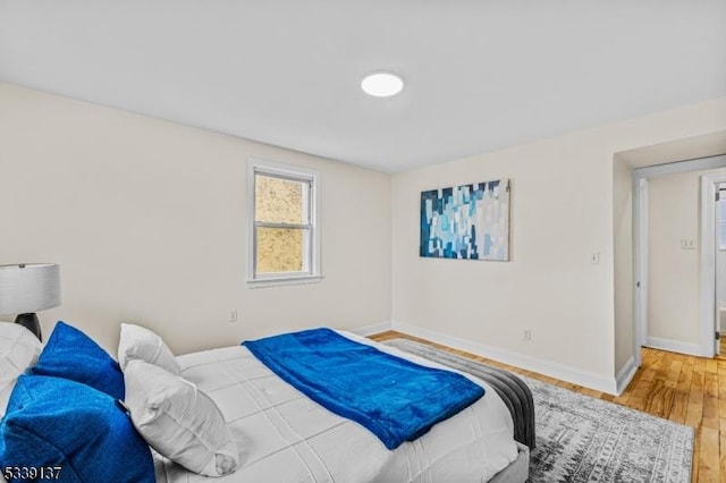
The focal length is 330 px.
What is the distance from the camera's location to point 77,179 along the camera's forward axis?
2656 mm

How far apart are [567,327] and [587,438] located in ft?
4.28

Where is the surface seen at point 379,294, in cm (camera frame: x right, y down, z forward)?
(25, 79, 500)

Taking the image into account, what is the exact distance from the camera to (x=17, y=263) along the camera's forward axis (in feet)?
7.97

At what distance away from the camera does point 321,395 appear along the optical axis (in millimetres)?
1679

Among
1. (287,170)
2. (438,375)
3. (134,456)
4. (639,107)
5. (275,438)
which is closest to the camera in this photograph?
(134,456)

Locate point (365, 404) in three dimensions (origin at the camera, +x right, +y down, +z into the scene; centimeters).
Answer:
(1, 77, 157)

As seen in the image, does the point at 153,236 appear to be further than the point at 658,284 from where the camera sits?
No

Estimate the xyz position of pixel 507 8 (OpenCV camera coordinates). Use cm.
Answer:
(69, -112, 159)

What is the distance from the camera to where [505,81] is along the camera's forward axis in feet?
7.50

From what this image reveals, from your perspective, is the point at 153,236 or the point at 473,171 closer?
the point at 153,236

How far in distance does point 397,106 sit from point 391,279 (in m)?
2.99

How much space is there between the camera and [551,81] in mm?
2275

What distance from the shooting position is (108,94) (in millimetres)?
2547

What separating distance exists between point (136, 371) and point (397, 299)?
4.08 metres

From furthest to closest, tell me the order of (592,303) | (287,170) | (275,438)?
(287,170) > (592,303) > (275,438)

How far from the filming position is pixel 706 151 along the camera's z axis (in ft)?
9.48

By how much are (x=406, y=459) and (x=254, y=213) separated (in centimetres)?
303

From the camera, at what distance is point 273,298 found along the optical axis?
3.86 meters

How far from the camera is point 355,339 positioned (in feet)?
8.82

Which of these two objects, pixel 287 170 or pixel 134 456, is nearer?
pixel 134 456

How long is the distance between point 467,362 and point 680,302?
349cm

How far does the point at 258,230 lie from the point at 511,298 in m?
2.98
